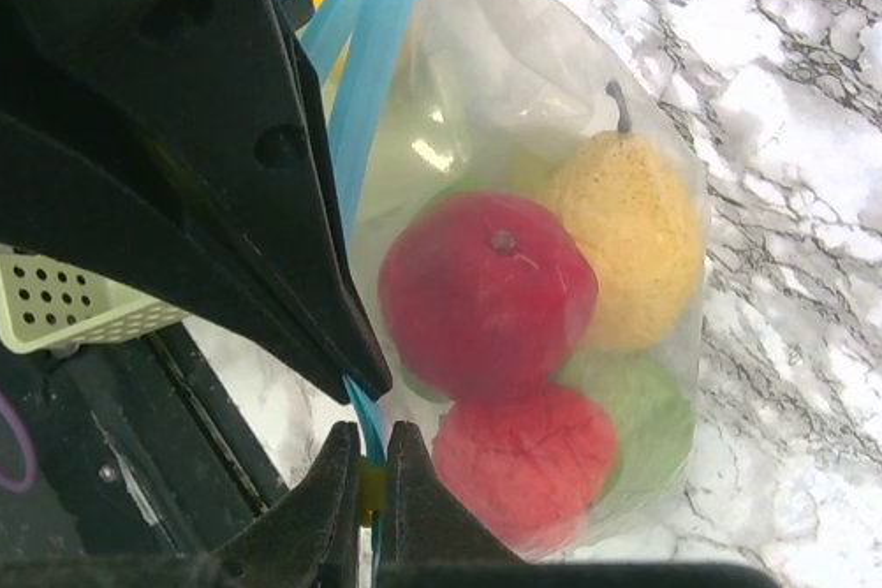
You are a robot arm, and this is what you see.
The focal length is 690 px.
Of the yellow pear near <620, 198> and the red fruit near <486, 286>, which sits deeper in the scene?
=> the yellow pear
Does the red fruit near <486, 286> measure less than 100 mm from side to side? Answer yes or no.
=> yes
